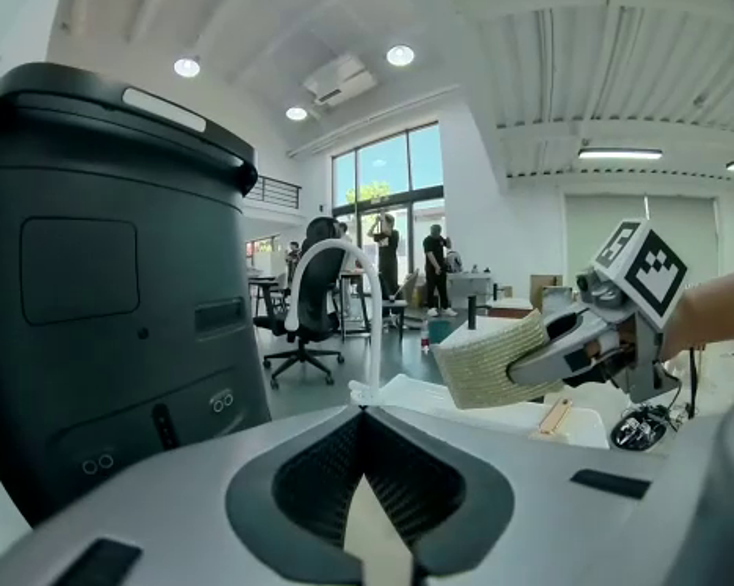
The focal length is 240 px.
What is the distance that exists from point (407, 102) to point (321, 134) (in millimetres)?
2292

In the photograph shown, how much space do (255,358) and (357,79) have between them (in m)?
5.498

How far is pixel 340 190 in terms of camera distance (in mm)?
5795

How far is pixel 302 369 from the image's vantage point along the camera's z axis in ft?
5.838

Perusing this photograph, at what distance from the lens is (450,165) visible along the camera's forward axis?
4139mm

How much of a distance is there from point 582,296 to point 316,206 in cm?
660.6

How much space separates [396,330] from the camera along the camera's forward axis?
9.562 ft

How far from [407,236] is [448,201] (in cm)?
118.4

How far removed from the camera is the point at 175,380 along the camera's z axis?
0.287 meters

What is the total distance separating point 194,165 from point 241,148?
85mm

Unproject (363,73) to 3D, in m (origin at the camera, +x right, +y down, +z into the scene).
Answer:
(-0.057, -4.255, 3.573)

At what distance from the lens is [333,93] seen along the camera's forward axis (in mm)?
3793

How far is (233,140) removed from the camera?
0.307 meters

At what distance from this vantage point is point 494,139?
7.562 ft

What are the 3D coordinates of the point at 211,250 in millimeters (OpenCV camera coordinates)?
(-265, -72, 357)

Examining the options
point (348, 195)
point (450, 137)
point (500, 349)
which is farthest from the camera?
point (348, 195)

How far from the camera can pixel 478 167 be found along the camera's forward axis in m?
3.894

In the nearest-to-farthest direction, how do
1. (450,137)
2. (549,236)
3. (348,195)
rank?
(549,236) → (450,137) → (348,195)

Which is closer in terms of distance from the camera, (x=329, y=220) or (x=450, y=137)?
(x=329, y=220)

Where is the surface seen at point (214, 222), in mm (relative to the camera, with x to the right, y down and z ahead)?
(-266, -123, 362)

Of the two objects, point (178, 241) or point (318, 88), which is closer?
point (178, 241)

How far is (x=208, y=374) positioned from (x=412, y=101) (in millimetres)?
5389

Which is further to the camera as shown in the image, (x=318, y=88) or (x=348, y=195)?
(x=348, y=195)
